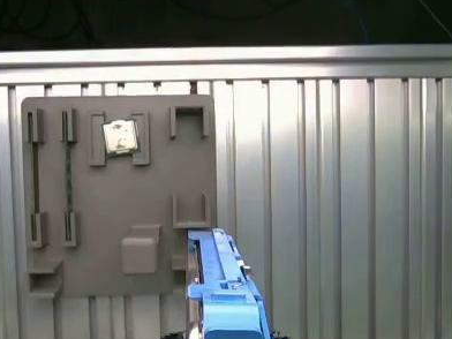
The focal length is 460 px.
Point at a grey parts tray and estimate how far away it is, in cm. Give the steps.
Position in the image: (120, 171)
Endpoints: (117, 97), (123, 294)
Apparent size = √((123 - 117)² + (294 - 97)²) = 197 px
Actual size ≈ 21.5 cm
Distance from the camera = focal length × actual size / apparent size = 460 × 21.5 / 197 = 50.2 cm
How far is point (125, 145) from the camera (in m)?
0.48
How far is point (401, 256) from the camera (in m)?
0.52
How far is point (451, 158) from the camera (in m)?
0.52
